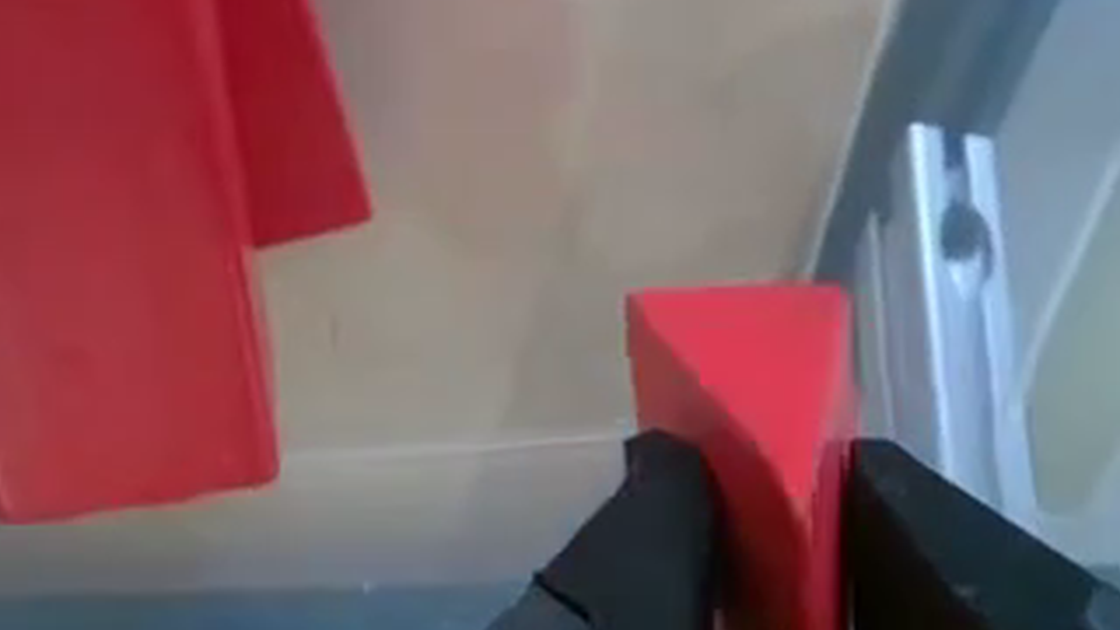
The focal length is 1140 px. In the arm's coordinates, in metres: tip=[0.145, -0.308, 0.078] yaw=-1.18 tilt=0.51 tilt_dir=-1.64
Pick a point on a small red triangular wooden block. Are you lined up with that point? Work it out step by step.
Small red triangular wooden block: at (761, 446)
Spot straight below the gripper: (480, 167)
Offset right in the picture ≈ -0.007 m, after correcting for the viewing angle (in raw pixels, the point is right of the landing spot)
Offset up in the picture ≈ 0.018 m, after correcting for the viewing angle (in raw pixels, the point is below the landing spot)
Picture right, in the arm's axes = (cos(yaw), sin(yaw)) = (cos(-1.18), sin(-1.18)) = (0.381, -0.925)
Picture up, in the arm's axes = (-sin(yaw), cos(yaw)) = (0.925, 0.381)
Move = offset right * picture right + offset up * picture up = -0.007 * (0.381, -0.925) + 0.018 * (0.925, 0.381) = (0.014, 0.013) m
Goal = tip + move = (0.145, -0.308) + (0.014, 0.013) = (0.159, -0.295) m
Length of the move = sqrt(0.014^2 + 0.013^2) = 0.019 m
Lined up (within 0.02 m)? 0.019 < 0.02, so yes
